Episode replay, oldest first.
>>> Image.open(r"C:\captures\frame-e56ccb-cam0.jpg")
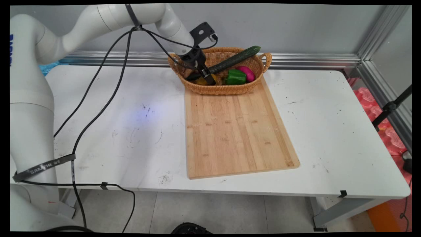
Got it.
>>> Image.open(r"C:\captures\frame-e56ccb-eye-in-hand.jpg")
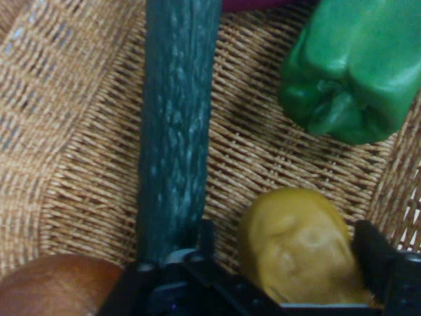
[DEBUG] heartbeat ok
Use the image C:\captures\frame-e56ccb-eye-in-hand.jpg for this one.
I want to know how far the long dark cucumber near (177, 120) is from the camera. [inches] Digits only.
8.0

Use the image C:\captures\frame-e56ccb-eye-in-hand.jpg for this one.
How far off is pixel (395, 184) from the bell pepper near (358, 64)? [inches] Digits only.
3.1

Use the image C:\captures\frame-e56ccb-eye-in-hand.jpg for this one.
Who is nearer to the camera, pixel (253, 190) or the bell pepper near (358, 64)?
bell pepper near (358, 64)

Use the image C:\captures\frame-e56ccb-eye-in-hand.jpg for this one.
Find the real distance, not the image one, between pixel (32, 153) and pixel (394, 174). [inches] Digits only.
7.9

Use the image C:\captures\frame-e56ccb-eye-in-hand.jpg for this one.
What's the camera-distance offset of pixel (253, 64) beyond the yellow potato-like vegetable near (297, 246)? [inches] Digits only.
2.9

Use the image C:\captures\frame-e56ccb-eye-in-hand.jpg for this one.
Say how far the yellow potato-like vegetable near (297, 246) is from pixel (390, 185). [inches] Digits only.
3.2

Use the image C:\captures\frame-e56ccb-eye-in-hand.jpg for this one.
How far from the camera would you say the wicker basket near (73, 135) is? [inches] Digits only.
9.9

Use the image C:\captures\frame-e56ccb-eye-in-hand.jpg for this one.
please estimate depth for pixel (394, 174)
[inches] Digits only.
9.1

